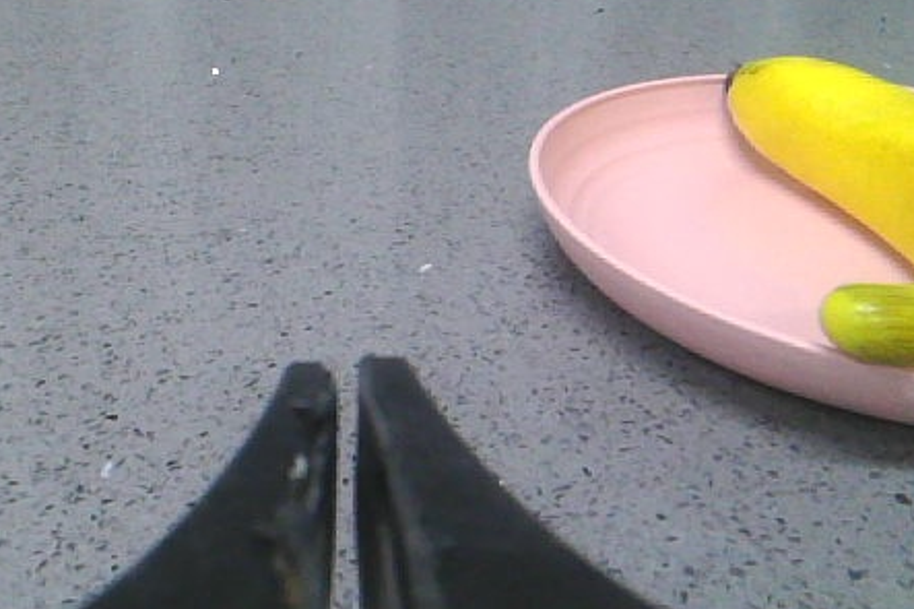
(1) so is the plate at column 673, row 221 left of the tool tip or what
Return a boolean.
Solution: false
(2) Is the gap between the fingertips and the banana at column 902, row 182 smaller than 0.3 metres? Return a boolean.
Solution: true
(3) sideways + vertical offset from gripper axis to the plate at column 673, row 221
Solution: 0.115 metres right and 0.058 metres down
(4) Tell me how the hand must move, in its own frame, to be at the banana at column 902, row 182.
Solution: 0.166 metres right, 0.030 metres down and 0.182 metres forward
